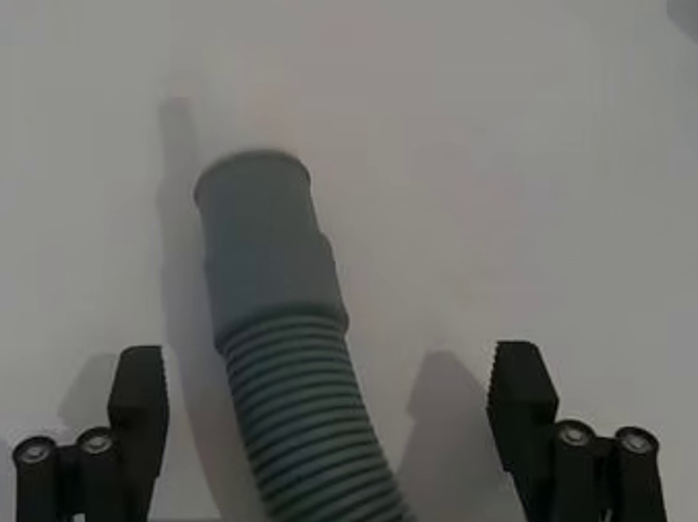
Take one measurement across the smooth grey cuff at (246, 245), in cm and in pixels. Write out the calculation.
True size ≈ 2.2 cm
Edges: (205, 252), (321, 233)
Size in the image = √((321 − 205)² + (252 − 233)²) = 118 px
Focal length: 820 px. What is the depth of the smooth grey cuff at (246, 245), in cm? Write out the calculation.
Distance from the camera = focal length × true size / size in the image = 820 × 2.2 / 118 = 15.3 cm
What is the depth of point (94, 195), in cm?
16.2
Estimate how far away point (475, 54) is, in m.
0.194
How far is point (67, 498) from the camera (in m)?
0.137
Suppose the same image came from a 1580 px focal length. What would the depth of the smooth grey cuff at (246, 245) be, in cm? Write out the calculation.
Distance from the camera = focal length × true size / size in the image = 1580 × 2.2 / 118 = 29.5 cm
